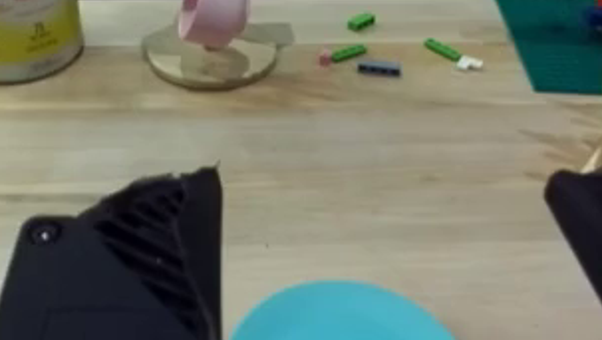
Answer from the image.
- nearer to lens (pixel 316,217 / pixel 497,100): Pixel 316,217.
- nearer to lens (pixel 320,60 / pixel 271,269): Pixel 271,269.
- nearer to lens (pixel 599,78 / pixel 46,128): Pixel 46,128.
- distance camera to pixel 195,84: 52.8 centimeters.
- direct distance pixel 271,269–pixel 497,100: 23.9 centimeters.
